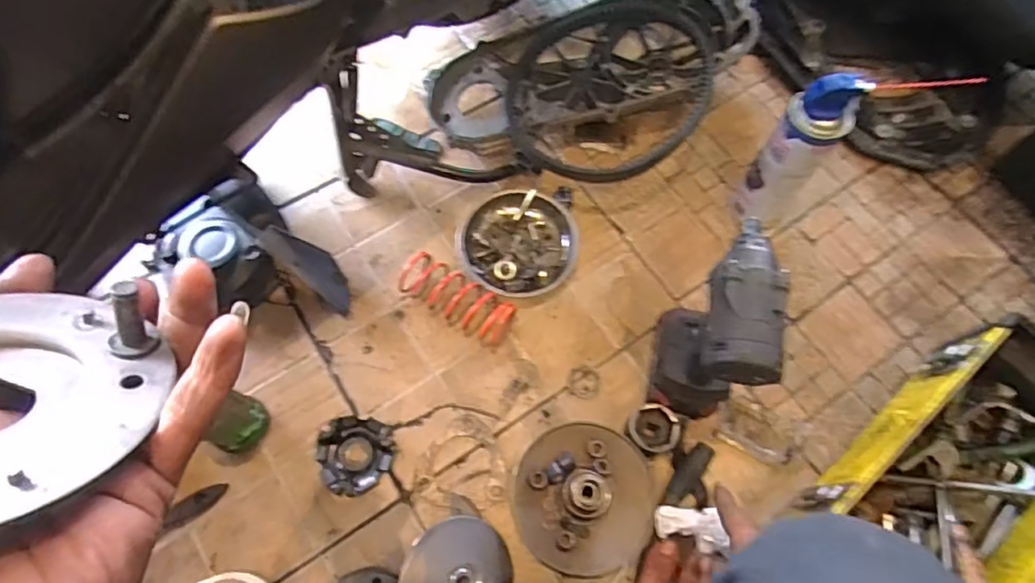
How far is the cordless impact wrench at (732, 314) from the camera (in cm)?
61.4
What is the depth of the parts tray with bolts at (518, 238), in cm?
77.1
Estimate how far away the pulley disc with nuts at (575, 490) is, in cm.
63.4
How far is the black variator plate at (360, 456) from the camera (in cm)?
67.4
